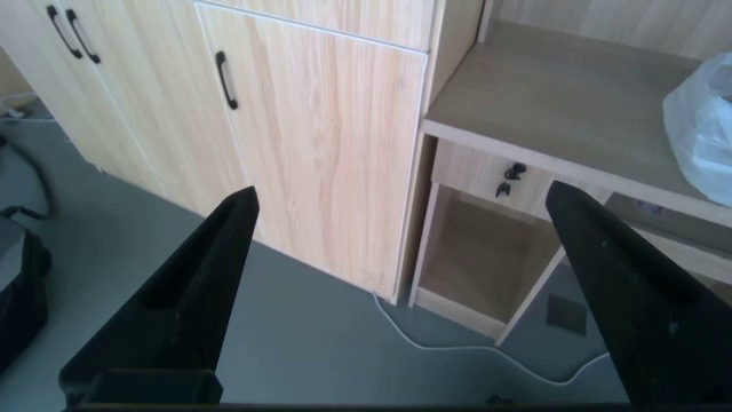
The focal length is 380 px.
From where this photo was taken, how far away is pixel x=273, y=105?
roughly 27.9 in
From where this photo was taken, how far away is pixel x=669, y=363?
roughly 3.0 in
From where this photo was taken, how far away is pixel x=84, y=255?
roughly 46.0 in
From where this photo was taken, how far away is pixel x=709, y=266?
roughly 22.3 in
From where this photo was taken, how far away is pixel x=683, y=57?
roughly 28.7 in
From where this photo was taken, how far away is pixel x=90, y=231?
roughly 48.1 in
